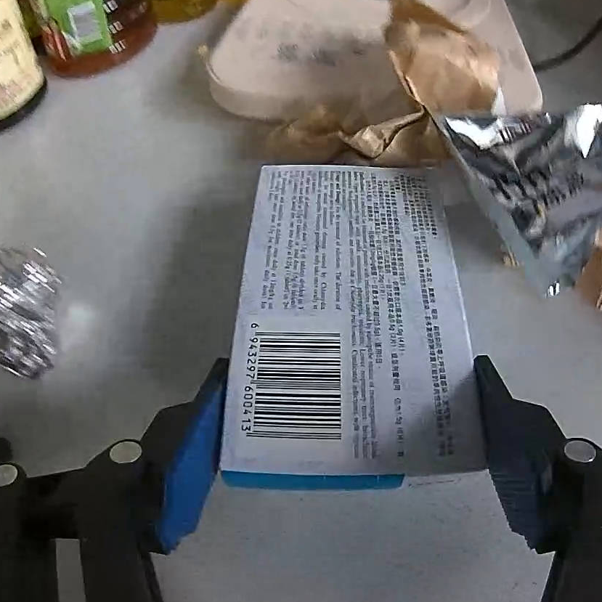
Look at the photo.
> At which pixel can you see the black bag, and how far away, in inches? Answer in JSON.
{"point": null, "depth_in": null}
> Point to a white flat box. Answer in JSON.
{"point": [351, 311]}
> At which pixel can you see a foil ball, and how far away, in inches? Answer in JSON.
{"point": [6, 311], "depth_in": 4.6}
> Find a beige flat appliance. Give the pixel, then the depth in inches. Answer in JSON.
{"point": [373, 6], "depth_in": 9.6}
